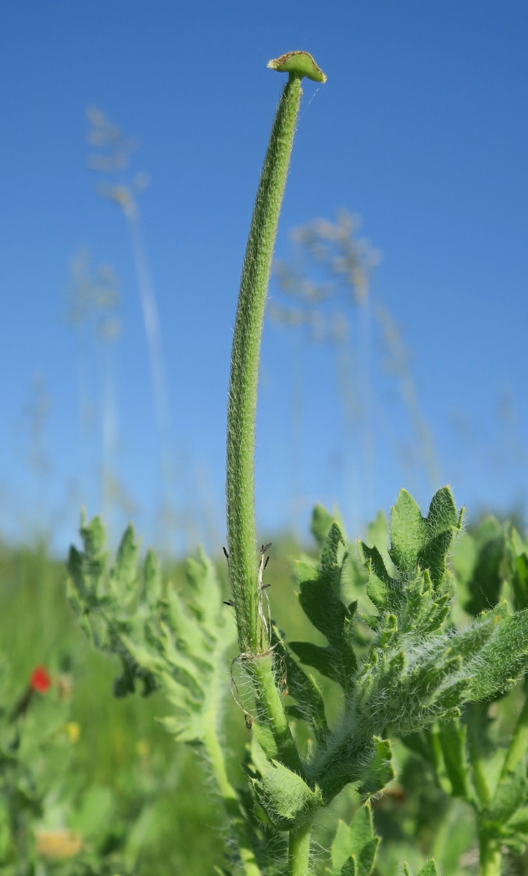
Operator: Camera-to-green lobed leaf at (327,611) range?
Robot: Estimated at 22.3 cm.
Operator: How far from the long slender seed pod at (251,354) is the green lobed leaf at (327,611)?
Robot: Approximately 6.0 cm.
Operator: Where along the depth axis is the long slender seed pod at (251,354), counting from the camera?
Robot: The camera is 18.5 cm from the long slender seed pod at (251,354).
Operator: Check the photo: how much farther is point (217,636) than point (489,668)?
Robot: By about 7.8 cm.
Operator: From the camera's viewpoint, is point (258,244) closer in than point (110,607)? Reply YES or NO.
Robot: YES
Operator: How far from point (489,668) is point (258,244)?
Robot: Looks like 8.2 cm.
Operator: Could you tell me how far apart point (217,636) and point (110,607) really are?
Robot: I get 2.9 cm.
